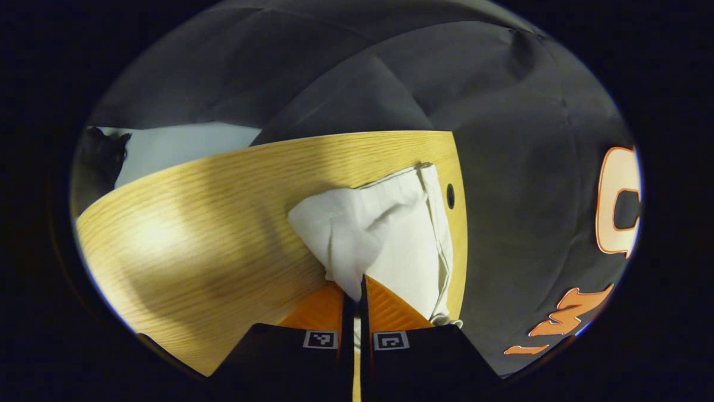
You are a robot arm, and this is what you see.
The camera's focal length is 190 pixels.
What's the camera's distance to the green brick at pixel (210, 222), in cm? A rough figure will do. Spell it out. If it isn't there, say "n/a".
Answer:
n/a
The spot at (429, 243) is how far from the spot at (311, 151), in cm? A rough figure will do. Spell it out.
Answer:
Nineteen centimetres.
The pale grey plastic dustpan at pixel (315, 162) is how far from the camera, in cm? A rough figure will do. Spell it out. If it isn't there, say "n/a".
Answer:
n/a
